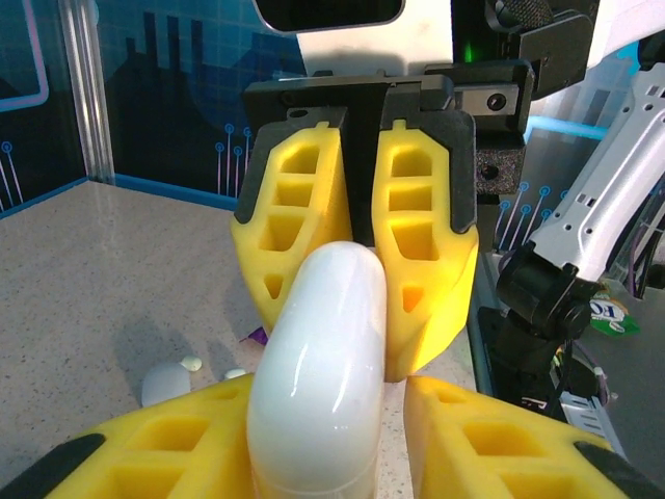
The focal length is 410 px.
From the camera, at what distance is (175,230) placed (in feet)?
2.141

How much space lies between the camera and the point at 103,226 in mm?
634

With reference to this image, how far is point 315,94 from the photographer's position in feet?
0.430

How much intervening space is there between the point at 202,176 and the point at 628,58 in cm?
73.8

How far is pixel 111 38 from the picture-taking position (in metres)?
0.712

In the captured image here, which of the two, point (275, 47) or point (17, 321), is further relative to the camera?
point (275, 47)

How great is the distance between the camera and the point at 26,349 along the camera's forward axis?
0.404 m

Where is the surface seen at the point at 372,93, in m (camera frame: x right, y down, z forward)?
(0.013, -0.049, 0.126)

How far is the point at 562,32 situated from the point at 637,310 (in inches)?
23.87

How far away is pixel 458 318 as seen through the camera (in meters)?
0.098

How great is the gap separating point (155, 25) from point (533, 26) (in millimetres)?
694

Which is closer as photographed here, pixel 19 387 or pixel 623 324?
pixel 19 387

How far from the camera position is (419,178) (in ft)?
0.335

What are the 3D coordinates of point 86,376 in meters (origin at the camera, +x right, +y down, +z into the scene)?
(-0.237, 0.124, 0.387)

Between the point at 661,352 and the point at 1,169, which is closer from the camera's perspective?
the point at 661,352

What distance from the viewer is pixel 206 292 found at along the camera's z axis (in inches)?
20.67

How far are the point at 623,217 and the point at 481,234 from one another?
12.02 inches

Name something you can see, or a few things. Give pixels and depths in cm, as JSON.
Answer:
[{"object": "case", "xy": [317, 353], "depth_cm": 6.1}]
